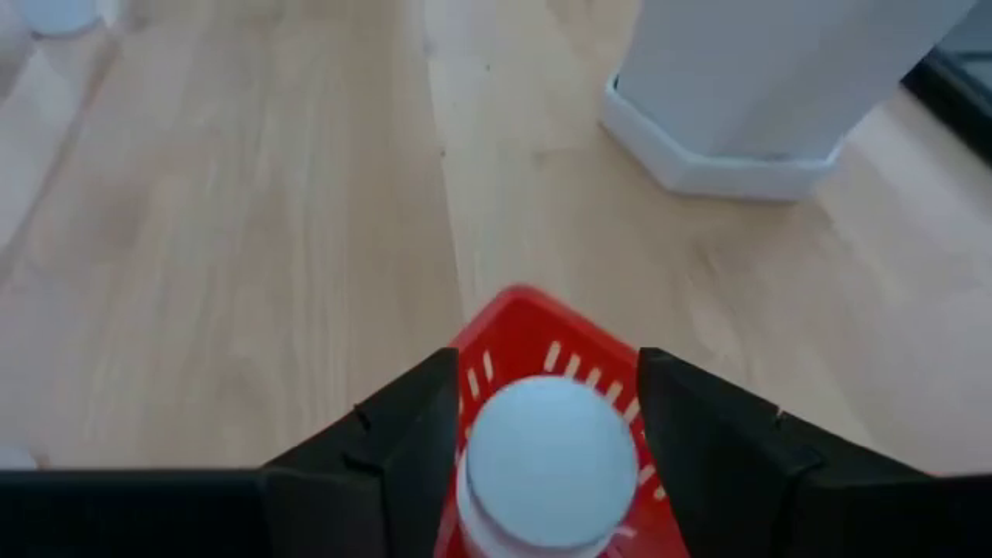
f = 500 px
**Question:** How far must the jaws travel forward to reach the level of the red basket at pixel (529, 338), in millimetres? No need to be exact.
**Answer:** Something like 35 millimetres.

